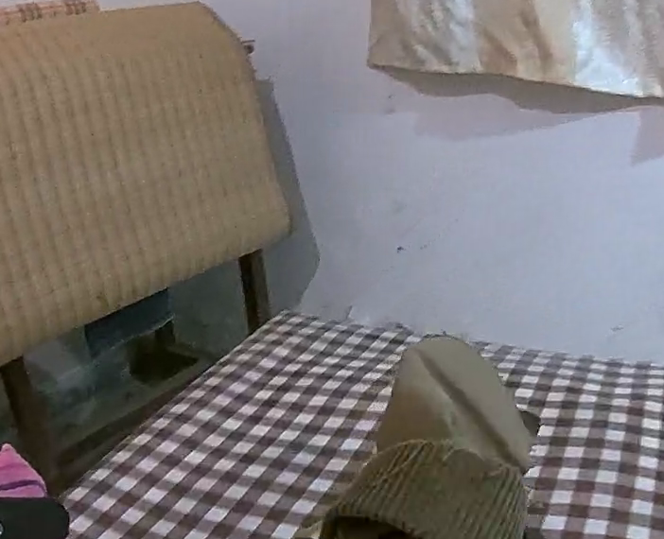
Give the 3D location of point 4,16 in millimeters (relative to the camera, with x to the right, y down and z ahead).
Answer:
(-544, -430, 1018)

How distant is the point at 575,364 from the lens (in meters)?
0.653

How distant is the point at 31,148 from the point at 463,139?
2.257 ft

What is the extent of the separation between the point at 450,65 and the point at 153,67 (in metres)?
0.463

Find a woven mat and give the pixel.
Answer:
(31, 175)

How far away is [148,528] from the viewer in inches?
18.19

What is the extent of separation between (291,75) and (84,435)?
0.802m

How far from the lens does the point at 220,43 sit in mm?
1124

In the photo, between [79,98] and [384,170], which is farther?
[384,170]

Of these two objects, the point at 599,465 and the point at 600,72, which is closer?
the point at 599,465

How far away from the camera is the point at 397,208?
4.171 ft

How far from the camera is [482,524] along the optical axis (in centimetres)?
10.8

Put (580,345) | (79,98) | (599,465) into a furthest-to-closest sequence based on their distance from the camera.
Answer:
1. (580,345)
2. (79,98)
3. (599,465)

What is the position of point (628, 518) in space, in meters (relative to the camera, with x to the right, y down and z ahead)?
(0.200, 0.166, 0.423)

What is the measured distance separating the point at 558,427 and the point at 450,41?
0.720m

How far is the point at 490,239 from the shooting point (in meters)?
1.194

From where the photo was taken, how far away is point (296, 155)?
1351 mm

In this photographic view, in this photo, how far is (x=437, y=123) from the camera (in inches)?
46.60
